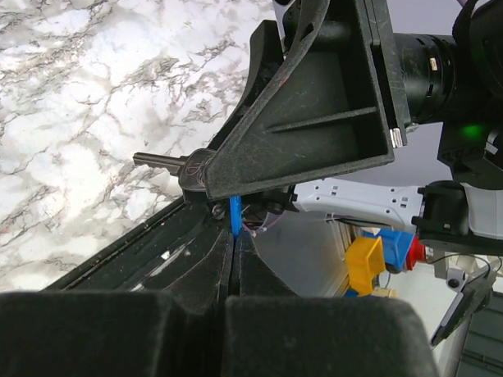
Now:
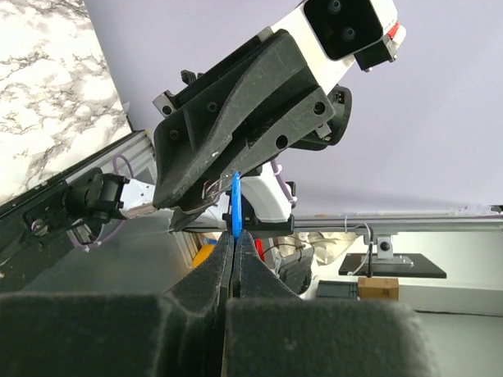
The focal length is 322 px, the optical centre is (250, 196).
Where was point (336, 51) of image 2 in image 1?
moved
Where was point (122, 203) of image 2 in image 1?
[296, 196]
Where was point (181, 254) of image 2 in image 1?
[335, 244]
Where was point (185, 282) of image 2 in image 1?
on the gripper
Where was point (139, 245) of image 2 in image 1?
[298, 233]
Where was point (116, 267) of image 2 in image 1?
[276, 253]
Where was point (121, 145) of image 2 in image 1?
hidden
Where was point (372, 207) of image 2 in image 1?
out of view
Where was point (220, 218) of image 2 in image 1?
[409, 226]
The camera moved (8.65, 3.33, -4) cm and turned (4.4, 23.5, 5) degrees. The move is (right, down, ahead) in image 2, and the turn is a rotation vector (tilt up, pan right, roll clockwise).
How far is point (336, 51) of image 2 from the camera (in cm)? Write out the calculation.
Same point in image 1: it moved, so can't triangulate
Depth ≈ 20.8 cm
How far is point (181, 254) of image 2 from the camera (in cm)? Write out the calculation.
Same point in image 1: (335, 244)
Lens distortion: small
Corrected for the turn = (335, 244) rotated by (-4.4, -23.5, -5) degrees = (206, 267)
Parallax in x = 206 - 181 = 25 px
Pixels from centre = 206 - 250 = -44 px
Depth = (focal length × move right - pixels from centre × move ahead) / parallax = (322 × 8.65 - (-44) × (-4)) / 25 = (2785.3 - 176) / 25 = 2609.3 / 25 = 104.4 cm
